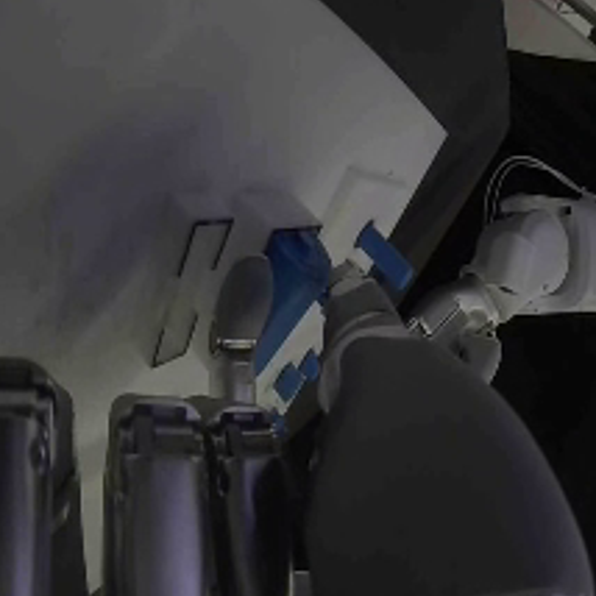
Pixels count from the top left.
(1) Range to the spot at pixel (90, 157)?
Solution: 0.084 m
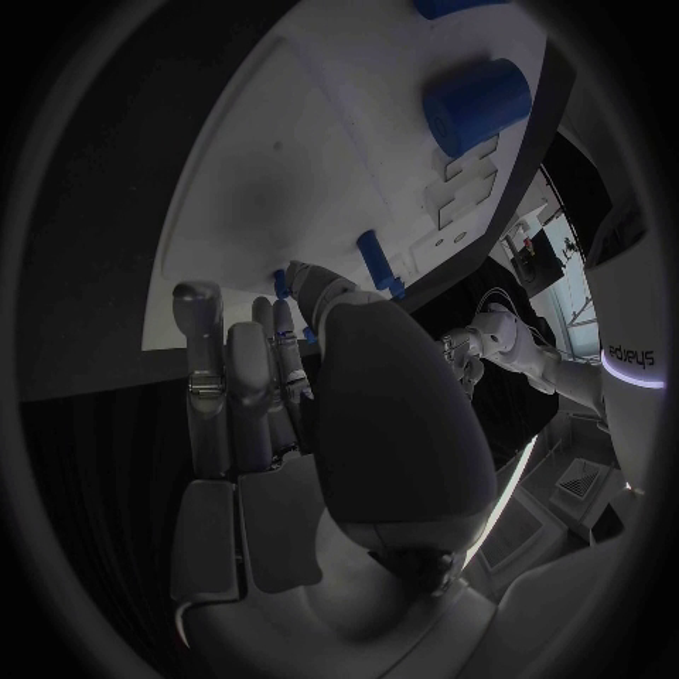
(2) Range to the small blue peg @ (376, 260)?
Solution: 0.136 m
